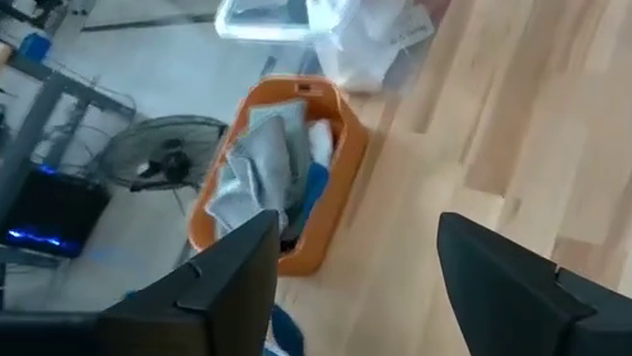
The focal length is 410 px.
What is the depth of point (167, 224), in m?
2.146
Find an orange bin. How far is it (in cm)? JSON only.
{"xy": [277, 88], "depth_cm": 45.7}
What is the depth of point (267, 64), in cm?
213.2
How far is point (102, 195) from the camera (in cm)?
263.0
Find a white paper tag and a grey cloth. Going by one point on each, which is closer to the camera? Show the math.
White paper tag: at (413, 28), depth ≈ 43.3 cm
Grey cloth: at (256, 176), depth ≈ 38.8 cm
Depths: 38.8 < 43.3
Closer to the camera: grey cloth
